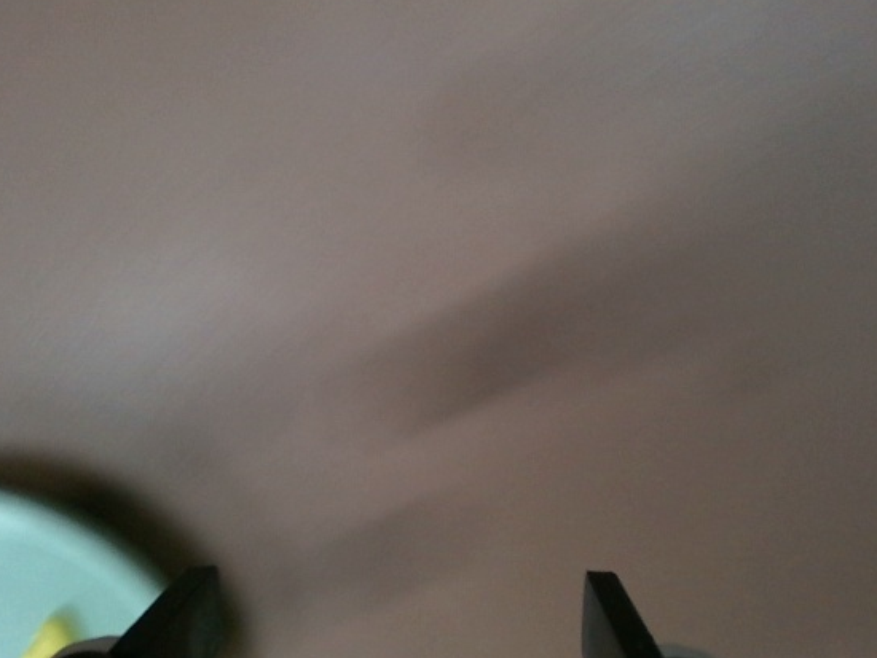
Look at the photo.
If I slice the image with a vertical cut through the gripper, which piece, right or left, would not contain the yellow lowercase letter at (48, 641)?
right
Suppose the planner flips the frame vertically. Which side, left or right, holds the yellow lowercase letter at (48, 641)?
left
